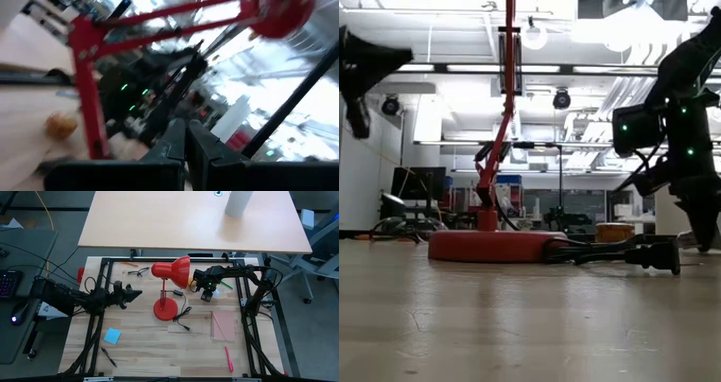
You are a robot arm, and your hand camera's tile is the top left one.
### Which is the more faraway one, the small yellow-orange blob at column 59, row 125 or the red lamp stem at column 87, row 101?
the small yellow-orange blob

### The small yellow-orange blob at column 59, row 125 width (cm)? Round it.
6cm

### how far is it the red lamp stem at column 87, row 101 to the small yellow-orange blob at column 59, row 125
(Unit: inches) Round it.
8in

